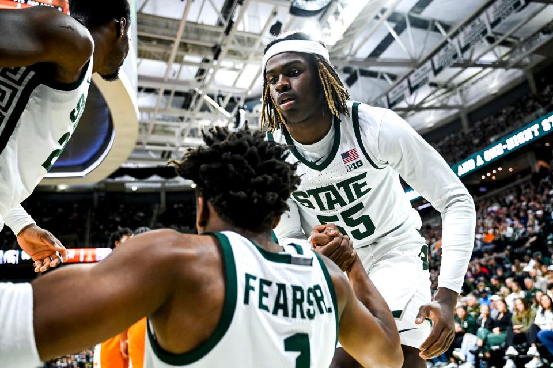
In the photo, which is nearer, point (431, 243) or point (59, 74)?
point (59, 74)

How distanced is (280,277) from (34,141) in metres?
1.07

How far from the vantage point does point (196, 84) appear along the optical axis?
14.4m

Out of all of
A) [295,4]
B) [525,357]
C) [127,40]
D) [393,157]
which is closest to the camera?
[127,40]

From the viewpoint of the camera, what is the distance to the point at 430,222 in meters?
23.0

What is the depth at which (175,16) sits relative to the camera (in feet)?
42.1

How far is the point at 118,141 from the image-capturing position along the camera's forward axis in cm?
1099

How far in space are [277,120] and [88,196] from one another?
26.5 m

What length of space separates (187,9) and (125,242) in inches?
412

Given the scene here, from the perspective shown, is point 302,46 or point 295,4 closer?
point 302,46

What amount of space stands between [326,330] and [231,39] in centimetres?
1140

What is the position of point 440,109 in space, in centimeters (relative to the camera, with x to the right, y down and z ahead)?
(649, -296, 1994)

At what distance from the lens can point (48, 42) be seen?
1.47m

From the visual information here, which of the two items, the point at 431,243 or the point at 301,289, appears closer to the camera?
the point at 301,289

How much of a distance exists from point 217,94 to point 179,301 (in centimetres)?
1555

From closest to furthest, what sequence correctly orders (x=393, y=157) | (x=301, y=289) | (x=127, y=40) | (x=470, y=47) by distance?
(x=301, y=289) → (x=127, y=40) → (x=393, y=157) → (x=470, y=47)

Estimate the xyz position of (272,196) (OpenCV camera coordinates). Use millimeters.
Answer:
(-13, 36, 1489)

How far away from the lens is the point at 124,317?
1168 mm

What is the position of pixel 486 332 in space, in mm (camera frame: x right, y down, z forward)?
(3478, 2453, 8344)

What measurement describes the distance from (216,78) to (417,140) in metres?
14.5

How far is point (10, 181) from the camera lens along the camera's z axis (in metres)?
1.77

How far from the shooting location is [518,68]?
1889 cm

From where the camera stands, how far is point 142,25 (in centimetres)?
1245
